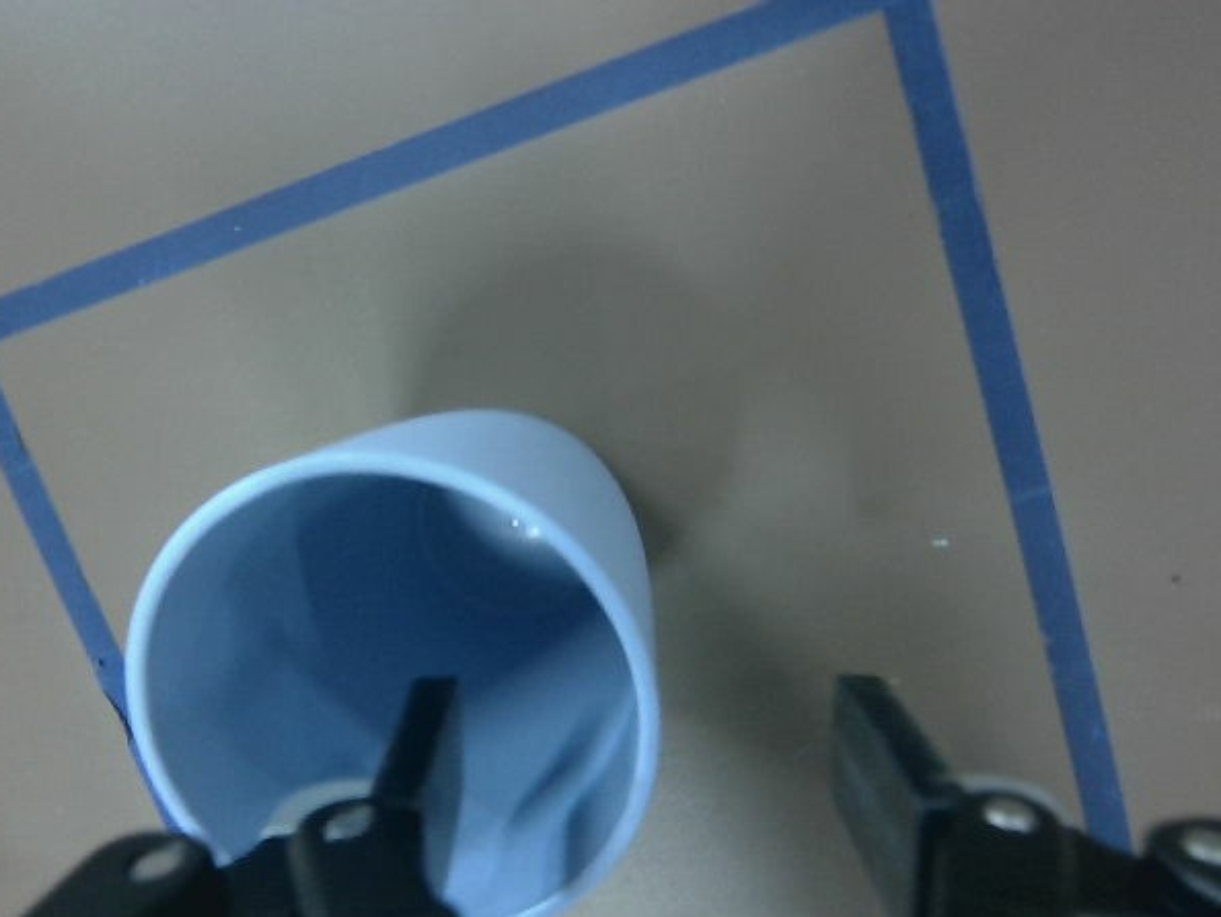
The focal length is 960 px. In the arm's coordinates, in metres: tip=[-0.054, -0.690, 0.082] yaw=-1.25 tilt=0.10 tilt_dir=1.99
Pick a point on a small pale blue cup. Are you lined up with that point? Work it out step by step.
Small pale blue cup: pixel (391, 679)
Going straight down, the gripper lands at: (649, 723)
Error right in the picture ~ -0.056 m
Error up in the picture ~ -0.009 m, ignoring height (the point only appears above the landing spot because of the viewpoint)
Picture right, in the arm's axes = (cos(yaw), sin(yaw)) = (cos(-1.25), sin(-1.25)) = (0.315, -0.949)
Picture up, in the arm's axes = (-sin(yaw), cos(yaw)) = (0.949, 0.315)
Move = error right * picture right + error up * picture up = -0.056 * (0.315, -0.949) + (-0.009) * (0.949, 0.315) = (-0.026, 0.050) m
Target = tip + move = (-0.054, -0.690) + (-0.026, 0.050) = (-0.080, -0.640) m
Distance to move = sqrt((-0.026)**2 + 0.050**2) = 0.056 m
Lined up (within 0.02 m)? 0.056 >= 0.02, so no
